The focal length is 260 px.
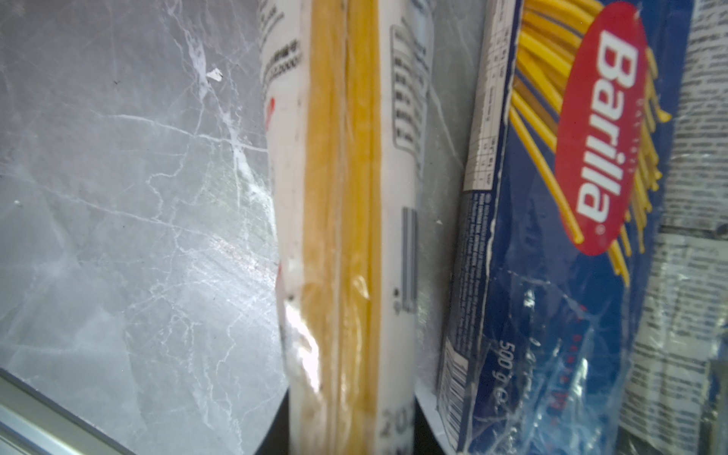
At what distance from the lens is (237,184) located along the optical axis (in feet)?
0.446

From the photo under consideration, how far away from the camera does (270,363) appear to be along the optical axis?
0.144 metres

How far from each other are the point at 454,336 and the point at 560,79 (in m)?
0.106

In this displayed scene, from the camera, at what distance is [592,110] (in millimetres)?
90

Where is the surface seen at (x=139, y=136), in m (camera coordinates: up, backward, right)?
(0.041, -0.135, -0.114)

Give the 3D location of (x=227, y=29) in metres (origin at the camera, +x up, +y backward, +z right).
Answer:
(0.091, -0.130, -0.065)

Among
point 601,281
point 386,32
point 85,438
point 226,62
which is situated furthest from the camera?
point 85,438

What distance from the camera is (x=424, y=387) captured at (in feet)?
0.469

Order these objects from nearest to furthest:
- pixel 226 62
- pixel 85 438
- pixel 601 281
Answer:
pixel 601 281 → pixel 226 62 → pixel 85 438

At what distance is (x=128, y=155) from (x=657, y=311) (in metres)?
0.261

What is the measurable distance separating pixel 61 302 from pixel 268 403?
127 mm

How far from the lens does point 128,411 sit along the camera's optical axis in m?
0.148

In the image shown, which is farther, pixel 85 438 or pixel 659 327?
pixel 85 438

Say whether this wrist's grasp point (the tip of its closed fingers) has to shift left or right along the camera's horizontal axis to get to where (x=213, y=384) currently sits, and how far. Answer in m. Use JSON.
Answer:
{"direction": "left", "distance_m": 0.080}

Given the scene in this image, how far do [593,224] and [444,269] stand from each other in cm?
6.4

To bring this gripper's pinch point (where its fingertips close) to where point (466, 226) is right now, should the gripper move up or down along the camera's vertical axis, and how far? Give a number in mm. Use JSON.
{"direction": "up", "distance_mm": 48}

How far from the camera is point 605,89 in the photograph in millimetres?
90

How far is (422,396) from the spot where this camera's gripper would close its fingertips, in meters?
0.075

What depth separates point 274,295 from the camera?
5.53 inches

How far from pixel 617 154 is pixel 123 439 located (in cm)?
27.6

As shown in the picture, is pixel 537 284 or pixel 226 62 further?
pixel 226 62

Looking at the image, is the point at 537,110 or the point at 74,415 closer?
the point at 537,110

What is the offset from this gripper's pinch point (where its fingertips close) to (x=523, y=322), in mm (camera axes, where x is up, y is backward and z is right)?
(14, -3, 65)

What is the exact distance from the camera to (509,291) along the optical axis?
100 mm

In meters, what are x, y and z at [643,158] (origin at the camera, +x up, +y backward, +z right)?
(0.022, -0.096, 0.109)

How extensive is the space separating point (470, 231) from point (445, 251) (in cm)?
2.5

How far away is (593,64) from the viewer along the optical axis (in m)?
0.090
